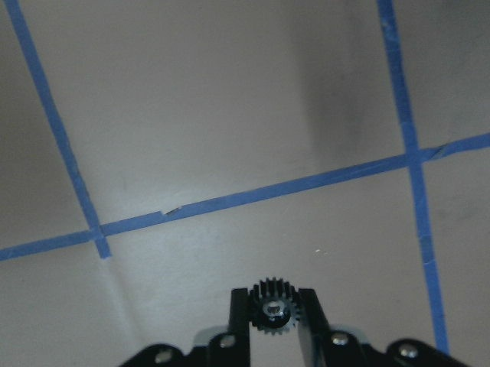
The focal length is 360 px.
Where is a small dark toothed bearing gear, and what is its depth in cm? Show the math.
Pixel: (274, 298)
Opposite edges: (272, 278), (276, 332)
Apparent size = sqrt((276 - 272)^2 + (332 - 278)^2) = 54 px
True size: about 2.2 cm
Distance = focal length * true size / apparent size = 360 * 2.2 / 54 = 14.7 cm
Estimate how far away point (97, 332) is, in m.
0.30
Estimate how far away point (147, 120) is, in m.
0.26
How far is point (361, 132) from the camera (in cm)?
25.4
